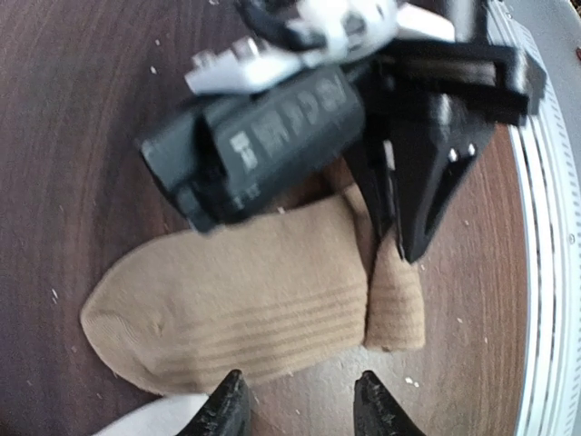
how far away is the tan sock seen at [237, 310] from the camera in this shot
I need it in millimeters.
Around 135 mm.

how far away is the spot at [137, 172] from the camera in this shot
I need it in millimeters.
Around 136 mm.

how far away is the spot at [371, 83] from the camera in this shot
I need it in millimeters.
Around 100 mm.

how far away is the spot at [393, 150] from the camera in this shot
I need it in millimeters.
Around 107 mm.

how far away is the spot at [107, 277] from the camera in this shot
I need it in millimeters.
Around 125 mm.

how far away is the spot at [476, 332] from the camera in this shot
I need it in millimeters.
Around 175 mm.

